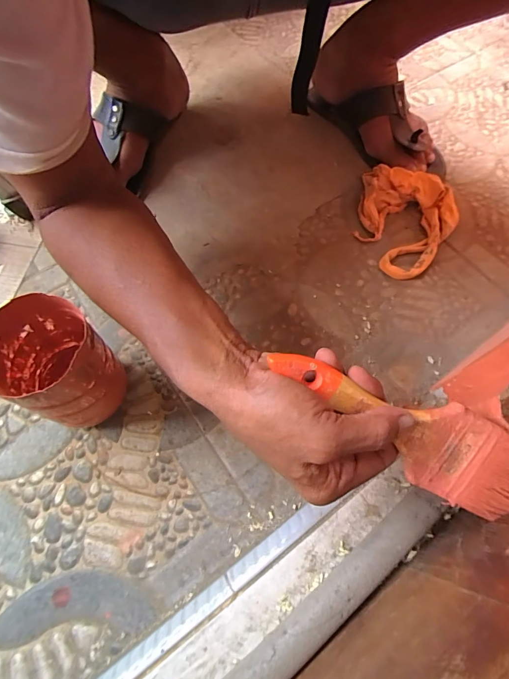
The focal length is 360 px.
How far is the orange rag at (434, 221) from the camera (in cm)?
47.4
